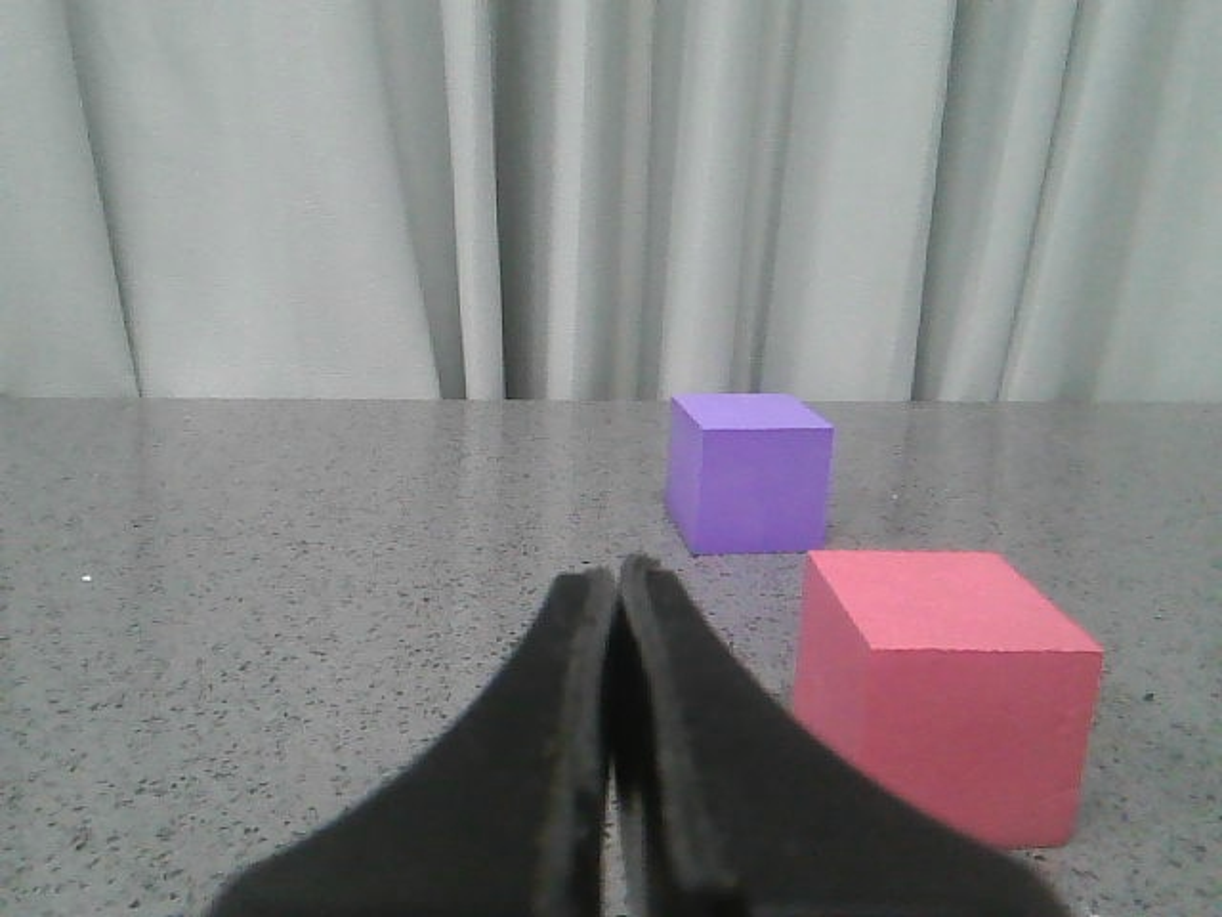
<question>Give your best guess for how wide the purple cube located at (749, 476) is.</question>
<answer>7.8 cm.</answer>
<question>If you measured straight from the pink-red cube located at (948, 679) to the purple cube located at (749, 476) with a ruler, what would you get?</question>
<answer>18.5 cm.</answer>
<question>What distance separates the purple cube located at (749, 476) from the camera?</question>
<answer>41.4 cm.</answer>
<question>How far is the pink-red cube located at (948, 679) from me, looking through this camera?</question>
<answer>23.4 cm.</answer>
